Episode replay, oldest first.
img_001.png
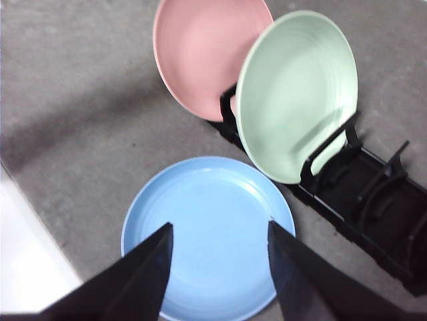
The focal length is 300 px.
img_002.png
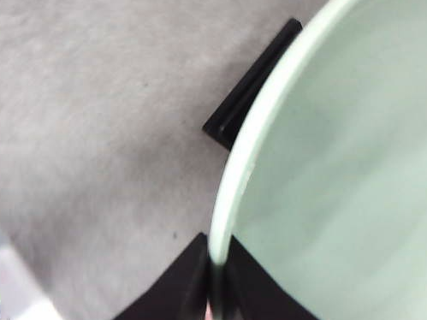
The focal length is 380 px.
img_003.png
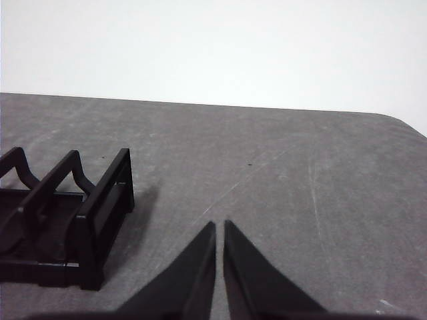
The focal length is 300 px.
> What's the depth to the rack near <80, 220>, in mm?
roughly 223 millimetres
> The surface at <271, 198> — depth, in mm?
roughly 390 millimetres
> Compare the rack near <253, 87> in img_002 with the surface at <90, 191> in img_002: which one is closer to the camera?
the rack near <253, 87> in img_002
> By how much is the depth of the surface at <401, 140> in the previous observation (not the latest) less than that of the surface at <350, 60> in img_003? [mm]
497 millimetres
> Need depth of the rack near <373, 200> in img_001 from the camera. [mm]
roughly 365 millimetres
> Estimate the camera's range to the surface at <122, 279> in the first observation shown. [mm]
roughly 80 millimetres
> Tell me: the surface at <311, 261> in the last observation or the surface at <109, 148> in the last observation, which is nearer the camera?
the surface at <311, 261> in the last observation
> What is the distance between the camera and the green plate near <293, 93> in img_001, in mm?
roughly 379 millimetres
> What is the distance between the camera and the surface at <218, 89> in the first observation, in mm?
roughly 441 millimetres
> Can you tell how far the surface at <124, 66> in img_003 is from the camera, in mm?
roughly 688 millimetres
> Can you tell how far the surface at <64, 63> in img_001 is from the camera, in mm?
roughly 541 millimetres
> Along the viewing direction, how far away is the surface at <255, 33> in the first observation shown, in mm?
roughly 444 millimetres
